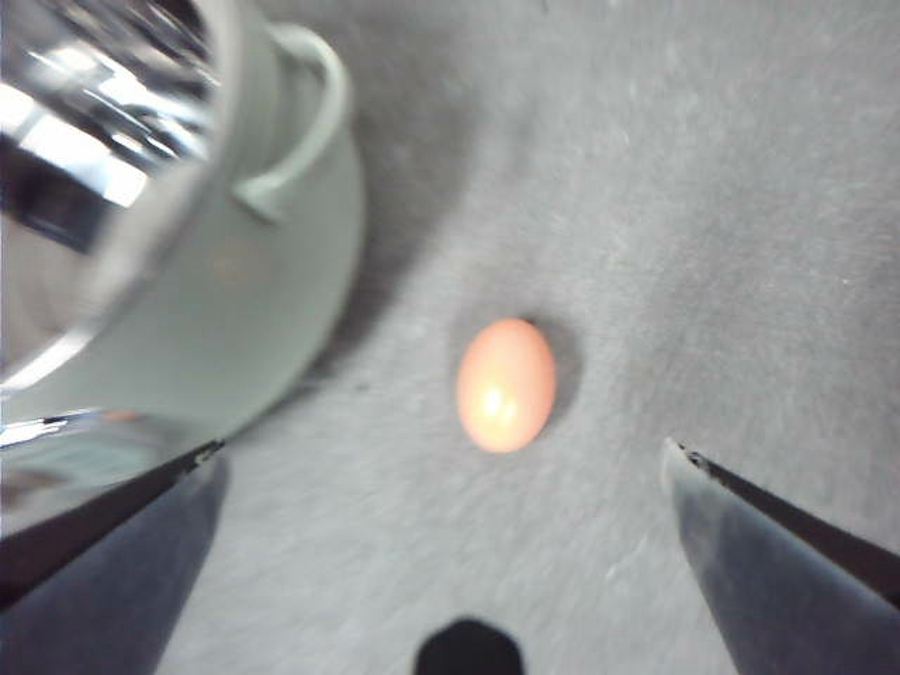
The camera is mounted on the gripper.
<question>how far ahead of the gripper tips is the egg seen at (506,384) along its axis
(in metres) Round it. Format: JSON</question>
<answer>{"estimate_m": 0.13}</answer>
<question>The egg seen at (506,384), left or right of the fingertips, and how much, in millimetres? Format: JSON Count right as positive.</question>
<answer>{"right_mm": 20}</answer>
